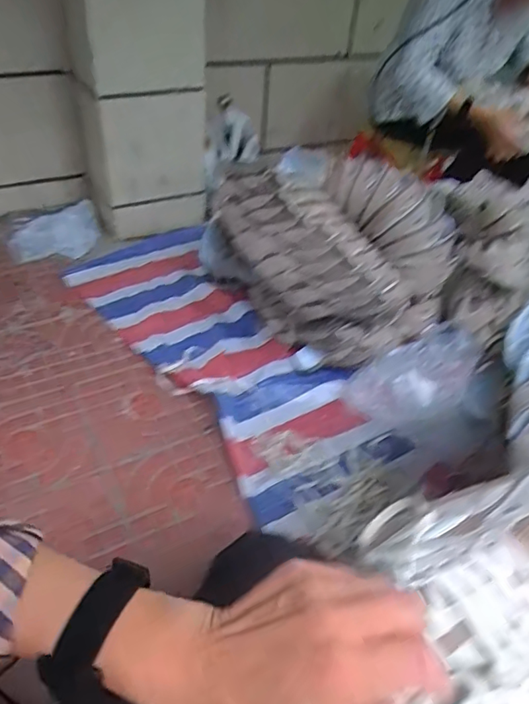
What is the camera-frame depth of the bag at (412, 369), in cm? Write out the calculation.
Edges: (357, 412), (480, 346)
Physical span across the line of sight ≈ 30.1 cm
Span in pixels = sqrt((480 - 357)^2 + (412 - 346)^2) = 140 px
Focal length ≈ 520 px
Distance = focal length * physical span / span in pixels = 520 * 30.1 / 140 = 111.8 cm
